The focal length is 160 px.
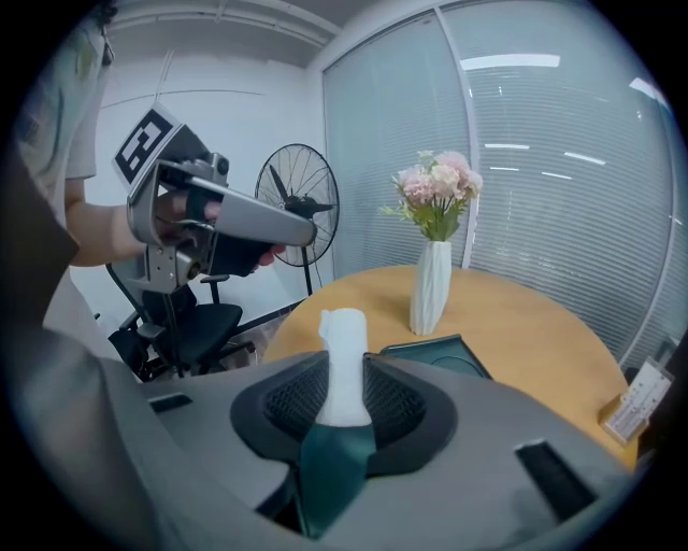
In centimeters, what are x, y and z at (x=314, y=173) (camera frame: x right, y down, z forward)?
(-17.6, -60.1, 88.0)

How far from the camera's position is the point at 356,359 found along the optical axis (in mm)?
112

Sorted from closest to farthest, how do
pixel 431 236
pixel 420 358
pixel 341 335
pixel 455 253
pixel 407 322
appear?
pixel 341 335 → pixel 420 358 → pixel 431 236 → pixel 407 322 → pixel 455 253

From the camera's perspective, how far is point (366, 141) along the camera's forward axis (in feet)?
3.163

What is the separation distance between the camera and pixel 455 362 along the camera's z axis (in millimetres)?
188

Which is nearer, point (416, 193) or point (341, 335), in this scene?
point (341, 335)

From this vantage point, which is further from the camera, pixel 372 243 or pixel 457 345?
pixel 372 243

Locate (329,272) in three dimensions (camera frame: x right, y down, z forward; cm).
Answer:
(-15.2, -0.9, 172.0)

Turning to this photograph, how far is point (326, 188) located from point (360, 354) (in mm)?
947

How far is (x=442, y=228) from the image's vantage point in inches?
9.70

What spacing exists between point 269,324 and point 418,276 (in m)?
1.687

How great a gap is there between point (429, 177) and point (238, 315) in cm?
128.0

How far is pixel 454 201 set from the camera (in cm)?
21.2

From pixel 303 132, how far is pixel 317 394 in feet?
6.270

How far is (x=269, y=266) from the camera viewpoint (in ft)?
4.849

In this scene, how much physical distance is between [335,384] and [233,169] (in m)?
1.615

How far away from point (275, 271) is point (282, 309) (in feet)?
1.403

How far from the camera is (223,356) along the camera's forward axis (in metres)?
1.047

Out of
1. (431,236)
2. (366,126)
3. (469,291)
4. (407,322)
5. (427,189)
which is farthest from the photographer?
(366,126)

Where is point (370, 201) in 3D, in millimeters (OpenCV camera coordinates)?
(192, -519, 1107)

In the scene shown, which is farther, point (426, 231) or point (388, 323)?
point (388, 323)

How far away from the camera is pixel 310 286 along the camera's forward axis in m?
1.397

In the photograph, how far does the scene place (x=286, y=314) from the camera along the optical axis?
1.700m
